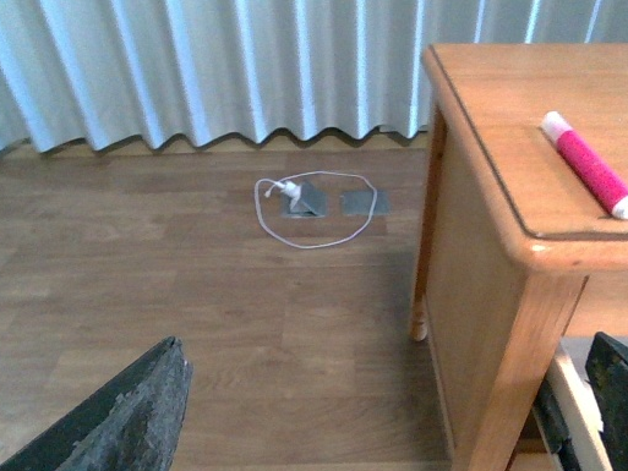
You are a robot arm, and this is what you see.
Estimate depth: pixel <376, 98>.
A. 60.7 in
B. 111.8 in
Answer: A
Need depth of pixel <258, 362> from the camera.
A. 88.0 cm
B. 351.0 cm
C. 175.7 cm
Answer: A
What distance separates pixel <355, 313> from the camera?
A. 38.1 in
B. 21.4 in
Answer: A
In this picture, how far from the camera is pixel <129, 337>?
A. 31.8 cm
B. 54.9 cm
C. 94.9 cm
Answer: C
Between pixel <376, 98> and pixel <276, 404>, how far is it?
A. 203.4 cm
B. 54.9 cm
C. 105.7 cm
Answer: C
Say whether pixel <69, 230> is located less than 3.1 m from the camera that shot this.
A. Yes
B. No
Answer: A
